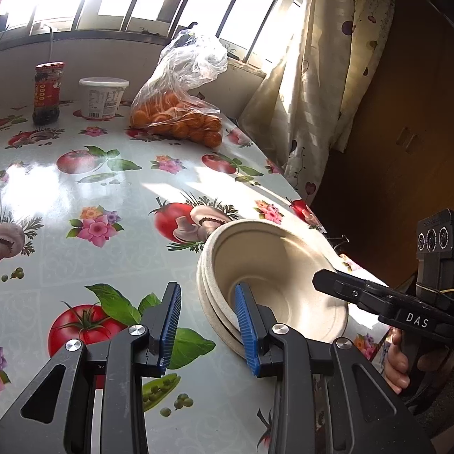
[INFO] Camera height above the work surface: 169 millimeters
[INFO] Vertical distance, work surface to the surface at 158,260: 0 millimeters
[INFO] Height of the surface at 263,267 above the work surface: 32 millimeters
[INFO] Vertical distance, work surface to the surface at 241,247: 42 millimeters
